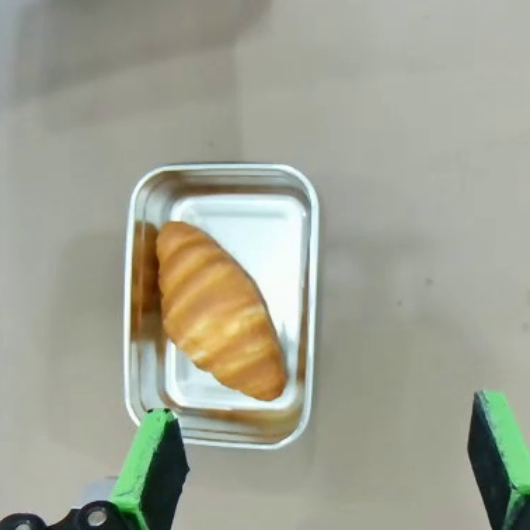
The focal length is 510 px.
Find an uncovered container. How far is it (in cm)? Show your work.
Pixel: (258, 208)
Edges: (214, 445), (225, 164)
Span in the image = √((225 − 214)² + (445 − 164)²) = 281 px
Actual span ≈ 19.9 cm
Depth = focal length × actual span / span in the image = 510 × 19.9 / 281 = 36.1 cm
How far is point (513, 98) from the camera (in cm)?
36.2
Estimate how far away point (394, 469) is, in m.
0.378
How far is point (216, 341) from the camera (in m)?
0.338
